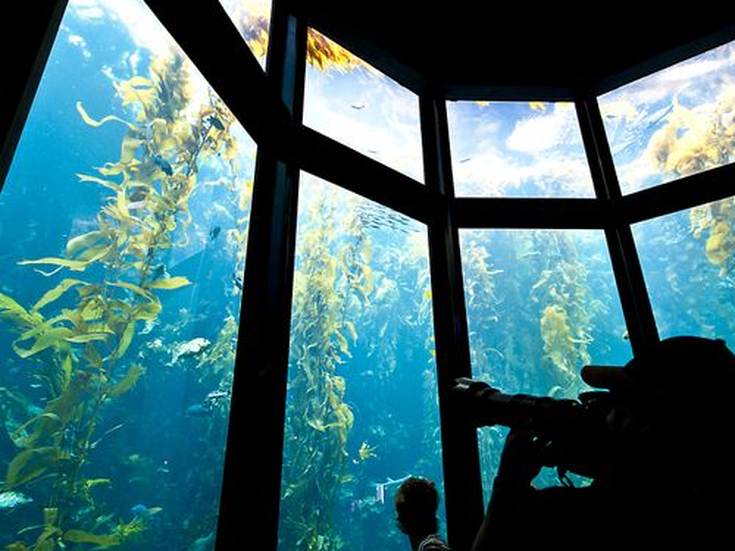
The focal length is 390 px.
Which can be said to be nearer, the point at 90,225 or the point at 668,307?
the point at 90,225

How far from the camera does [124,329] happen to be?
1.58 m

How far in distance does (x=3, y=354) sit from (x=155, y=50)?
5.81 feet

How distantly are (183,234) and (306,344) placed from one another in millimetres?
1045

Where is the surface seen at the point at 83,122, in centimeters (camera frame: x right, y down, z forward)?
(-129, -68, 186)

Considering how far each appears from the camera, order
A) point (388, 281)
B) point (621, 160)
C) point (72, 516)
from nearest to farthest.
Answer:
point (72, 516)
point (621, 160)
point (388, 281)

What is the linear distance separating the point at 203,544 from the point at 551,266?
3.63m

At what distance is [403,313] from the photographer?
220 inches

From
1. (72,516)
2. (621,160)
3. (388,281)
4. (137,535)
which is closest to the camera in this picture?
(72,516)

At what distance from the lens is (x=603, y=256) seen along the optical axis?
233 cm

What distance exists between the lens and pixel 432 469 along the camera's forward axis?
1.86 metres

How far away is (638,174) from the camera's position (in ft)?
7.75

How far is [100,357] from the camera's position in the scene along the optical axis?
5.08ft

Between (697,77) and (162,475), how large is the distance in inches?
171

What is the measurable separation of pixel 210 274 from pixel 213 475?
50.7 inches

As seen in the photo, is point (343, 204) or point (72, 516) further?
point (343, 204)

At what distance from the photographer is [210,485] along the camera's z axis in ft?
4.71

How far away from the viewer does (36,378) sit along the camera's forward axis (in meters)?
1.64

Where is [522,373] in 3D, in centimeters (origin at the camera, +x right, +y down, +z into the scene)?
(198, 126, 480)

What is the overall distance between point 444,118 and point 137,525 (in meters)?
3.09

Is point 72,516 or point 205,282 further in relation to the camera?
point 205,282

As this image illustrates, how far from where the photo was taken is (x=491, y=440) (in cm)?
374

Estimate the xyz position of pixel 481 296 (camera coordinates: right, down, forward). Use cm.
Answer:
(97, 19, 324)
